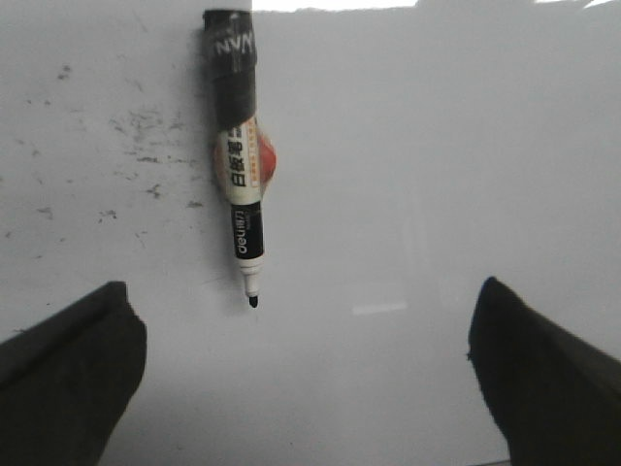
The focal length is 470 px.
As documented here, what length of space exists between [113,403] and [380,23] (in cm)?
19.8

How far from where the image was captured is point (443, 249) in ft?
0.924

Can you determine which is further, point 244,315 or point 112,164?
point 244,315

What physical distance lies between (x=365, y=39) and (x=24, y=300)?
0.696 ft

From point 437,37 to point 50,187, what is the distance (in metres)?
0.198

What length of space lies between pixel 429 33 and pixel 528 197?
0.366 feet

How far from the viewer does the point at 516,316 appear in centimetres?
9.6

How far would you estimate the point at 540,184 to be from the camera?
0.897ft

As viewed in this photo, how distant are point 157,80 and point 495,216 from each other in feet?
0.645

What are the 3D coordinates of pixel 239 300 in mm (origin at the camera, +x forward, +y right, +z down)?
(265, -40, 49)

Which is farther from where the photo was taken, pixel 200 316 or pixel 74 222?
pixel 200 316

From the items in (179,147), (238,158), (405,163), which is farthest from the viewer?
(405,163)

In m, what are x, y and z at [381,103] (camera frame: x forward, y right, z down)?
(0.243, 0.036, -0.055)

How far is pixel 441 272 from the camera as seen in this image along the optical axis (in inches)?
11.33

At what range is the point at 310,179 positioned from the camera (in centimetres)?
25.3

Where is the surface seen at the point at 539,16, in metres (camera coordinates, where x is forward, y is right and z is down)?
(0.239, 0.113, -0.097)

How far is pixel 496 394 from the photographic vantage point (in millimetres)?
102

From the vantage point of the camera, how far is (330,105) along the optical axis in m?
0.239

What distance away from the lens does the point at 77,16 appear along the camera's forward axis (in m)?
0.202

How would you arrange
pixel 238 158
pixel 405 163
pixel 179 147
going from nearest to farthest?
1. pixel 238 158
2. pixel 179 147
3. pixel 405 163

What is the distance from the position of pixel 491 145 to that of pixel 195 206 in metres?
0.161

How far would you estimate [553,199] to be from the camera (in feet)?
0.912

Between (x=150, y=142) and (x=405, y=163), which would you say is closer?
(x=150, y=142)
